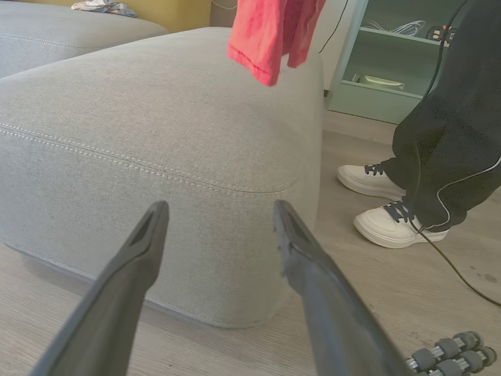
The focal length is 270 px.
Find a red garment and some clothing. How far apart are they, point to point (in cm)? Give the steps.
Red garment: pixel (277, 14), depth ≈ 24.2 cm
Clothing: pixel (499, 107), depth ≈ 49.7 cm
Gap in the image plane ≈ 48.7 cm
Depth gap = 49.7 - 24.2 = 25.5 cm
Total distance = √(gap in the image plane² + depth gap²) = √(48.7² + 25.5²) = 55.0 cm
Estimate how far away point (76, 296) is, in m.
0.500
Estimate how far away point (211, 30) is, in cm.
101.3
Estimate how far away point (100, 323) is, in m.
0.062
